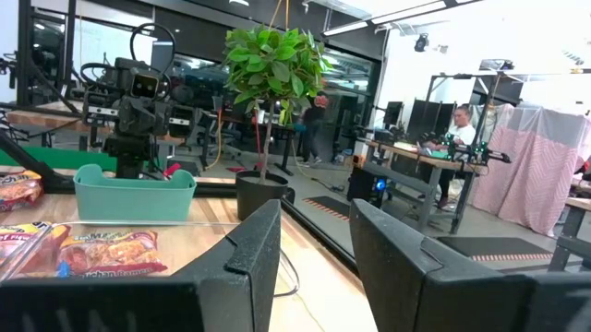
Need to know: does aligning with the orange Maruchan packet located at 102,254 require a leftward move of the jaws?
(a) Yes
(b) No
a

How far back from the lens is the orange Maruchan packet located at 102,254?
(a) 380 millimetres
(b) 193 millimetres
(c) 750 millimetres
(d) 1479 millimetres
a

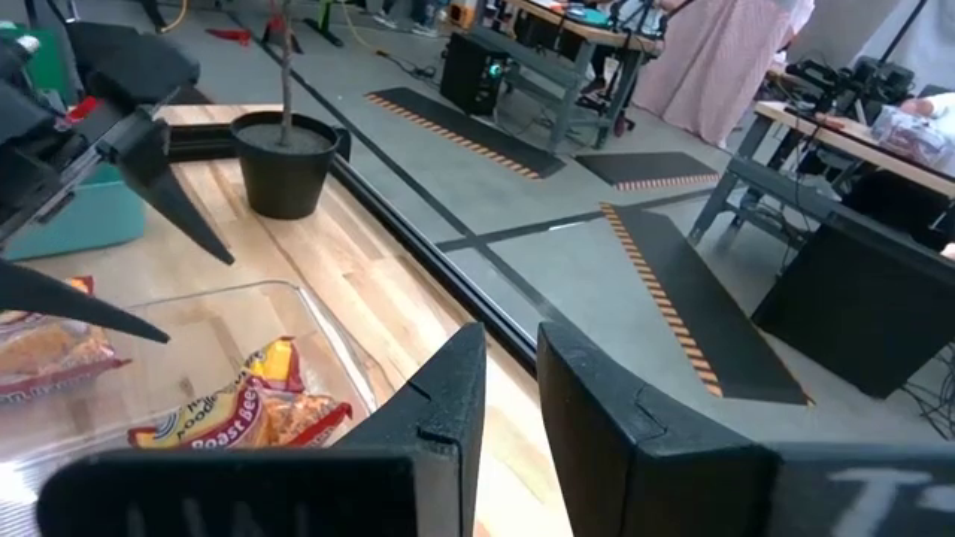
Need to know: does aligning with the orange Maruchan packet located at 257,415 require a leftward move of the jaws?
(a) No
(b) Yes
b

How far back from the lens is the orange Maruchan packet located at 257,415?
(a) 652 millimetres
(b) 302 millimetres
b

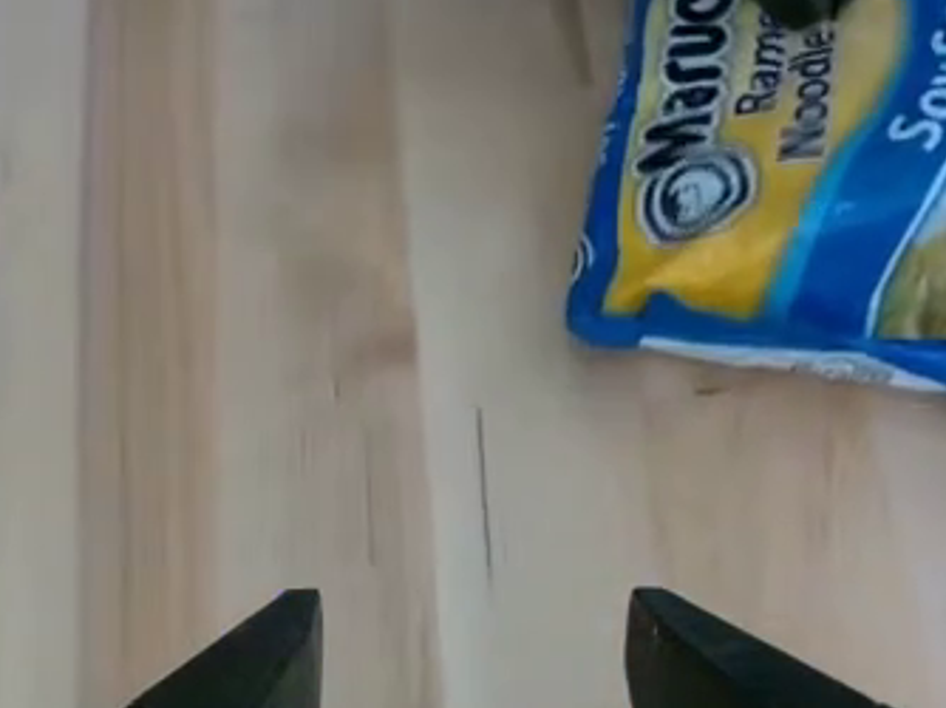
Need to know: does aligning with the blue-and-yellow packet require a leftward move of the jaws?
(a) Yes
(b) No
b

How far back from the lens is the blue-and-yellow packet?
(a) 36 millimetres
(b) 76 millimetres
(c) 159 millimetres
c

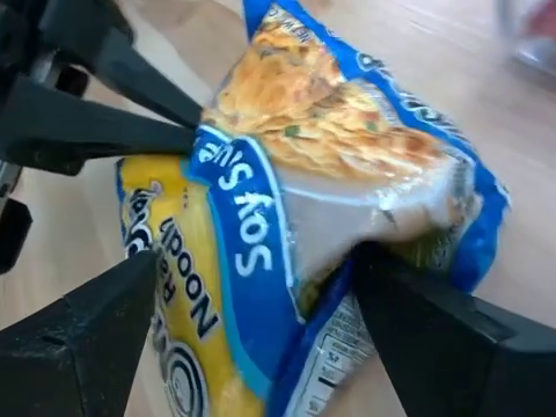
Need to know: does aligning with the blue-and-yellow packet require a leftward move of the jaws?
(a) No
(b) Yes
a

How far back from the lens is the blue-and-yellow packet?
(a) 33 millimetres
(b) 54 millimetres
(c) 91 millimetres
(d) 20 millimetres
c

